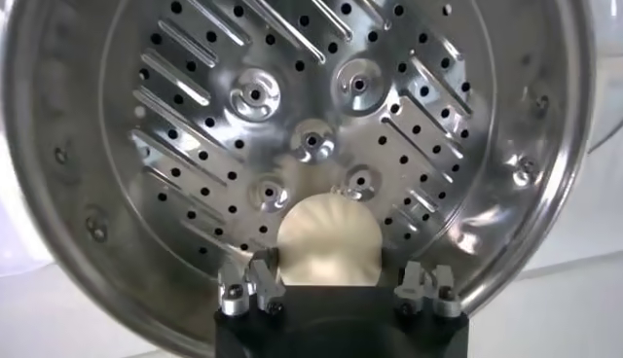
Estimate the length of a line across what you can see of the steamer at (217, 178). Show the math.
Physical size: about 29.7 cm
Edges: (18, 178), (574, 178)
Size in pixels = 574 - 18 = 556 px
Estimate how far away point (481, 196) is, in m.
0.253
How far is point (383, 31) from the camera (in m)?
0.211
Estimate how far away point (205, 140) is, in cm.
22.6
